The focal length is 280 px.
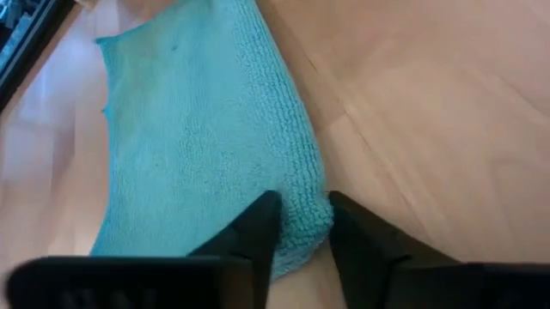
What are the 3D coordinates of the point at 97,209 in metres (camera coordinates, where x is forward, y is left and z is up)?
(0.218, 0.142, -0.041)

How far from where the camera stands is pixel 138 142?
0.631 ft

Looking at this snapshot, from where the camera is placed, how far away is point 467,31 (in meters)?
0.100

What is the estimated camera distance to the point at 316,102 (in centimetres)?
12.9

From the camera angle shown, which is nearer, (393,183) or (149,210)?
(393,183)

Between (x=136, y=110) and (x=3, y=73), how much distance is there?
1.633 feet

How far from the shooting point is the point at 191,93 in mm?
173

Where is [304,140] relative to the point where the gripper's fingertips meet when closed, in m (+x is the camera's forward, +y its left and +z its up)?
(0.008, -0.001, 0.026)

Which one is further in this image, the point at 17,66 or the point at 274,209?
the point at 17,66

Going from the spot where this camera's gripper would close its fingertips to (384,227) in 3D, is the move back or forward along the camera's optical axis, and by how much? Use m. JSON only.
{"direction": "back", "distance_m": 0.037}

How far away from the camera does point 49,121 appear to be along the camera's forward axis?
1.127ft

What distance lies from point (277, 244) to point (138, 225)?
0.105m

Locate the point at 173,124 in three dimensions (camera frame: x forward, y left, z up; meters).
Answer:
(0.175, 0.066, 0.020)

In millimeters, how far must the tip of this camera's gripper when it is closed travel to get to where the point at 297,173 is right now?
13

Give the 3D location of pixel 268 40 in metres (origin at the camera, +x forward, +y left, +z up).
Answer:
(0.146, 0.005, 0.061)

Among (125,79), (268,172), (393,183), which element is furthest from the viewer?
(125,79)

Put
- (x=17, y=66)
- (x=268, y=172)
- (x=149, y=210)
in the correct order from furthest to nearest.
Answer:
(x=17, y=66) > (x=149, y=210) > (x=268, y=172)

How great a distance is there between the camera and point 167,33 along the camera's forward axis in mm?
209

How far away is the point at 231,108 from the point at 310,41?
0.053 metres

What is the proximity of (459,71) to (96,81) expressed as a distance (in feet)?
1.049

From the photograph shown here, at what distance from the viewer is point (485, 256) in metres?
0.081

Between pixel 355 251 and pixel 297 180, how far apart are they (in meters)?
0.041

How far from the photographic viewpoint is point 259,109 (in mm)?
135

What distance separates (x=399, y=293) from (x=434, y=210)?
0.046 meters

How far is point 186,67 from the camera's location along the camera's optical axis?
0.602 feet

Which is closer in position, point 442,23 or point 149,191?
point 442,23

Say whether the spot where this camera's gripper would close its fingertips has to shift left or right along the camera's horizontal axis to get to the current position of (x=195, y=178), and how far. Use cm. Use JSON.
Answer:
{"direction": "left", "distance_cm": 5.5}
